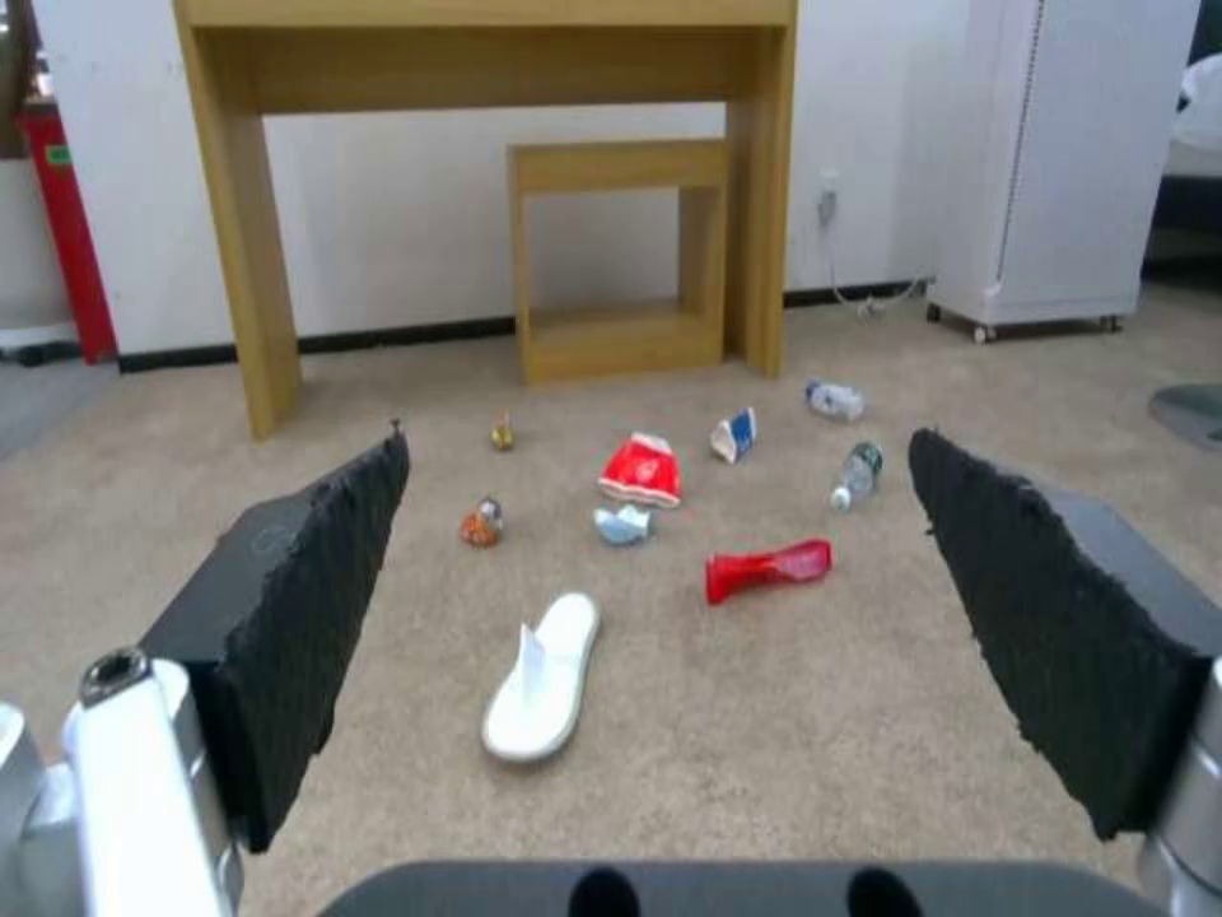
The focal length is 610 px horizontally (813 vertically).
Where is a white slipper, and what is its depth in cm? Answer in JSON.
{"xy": [536, 704], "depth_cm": 71.7}
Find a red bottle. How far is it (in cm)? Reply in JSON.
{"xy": [803, 562], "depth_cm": 94.5}
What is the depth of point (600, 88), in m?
1.733
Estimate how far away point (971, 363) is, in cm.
176.4
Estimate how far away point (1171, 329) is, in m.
1.992
